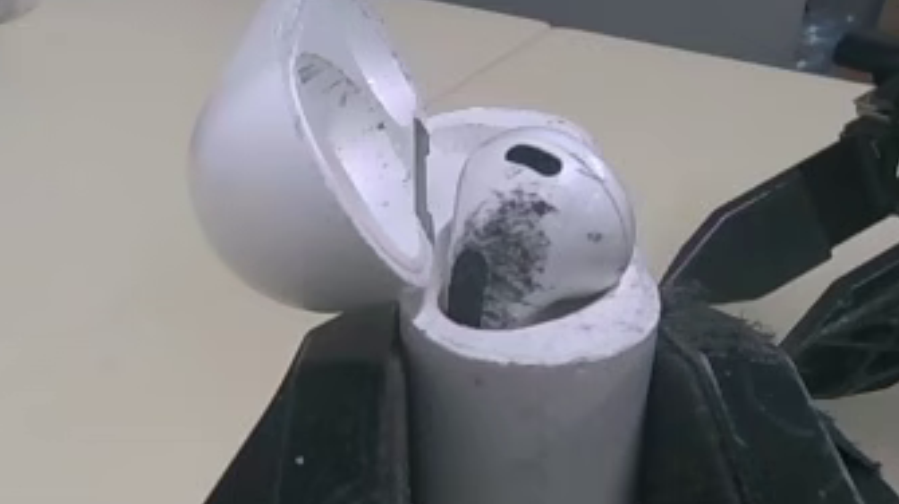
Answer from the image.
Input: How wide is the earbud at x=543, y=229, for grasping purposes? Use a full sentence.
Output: The earbud at x=543, y=229 is approximately 14 mm in width.
